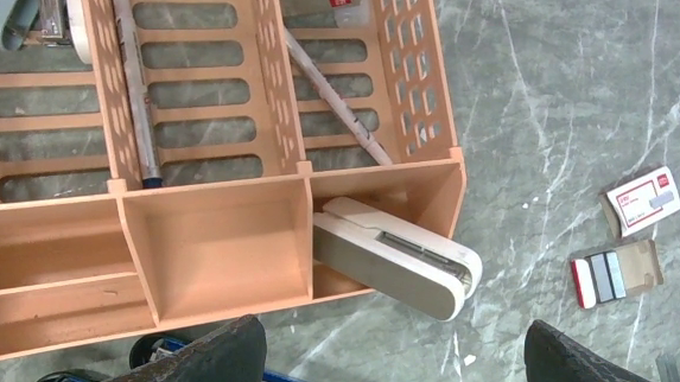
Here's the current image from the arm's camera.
Query: Determine how far the end effector tips are from the white stapler at column 402, row 260. In mm, please. No need to be exact.
Result: about 129 mm
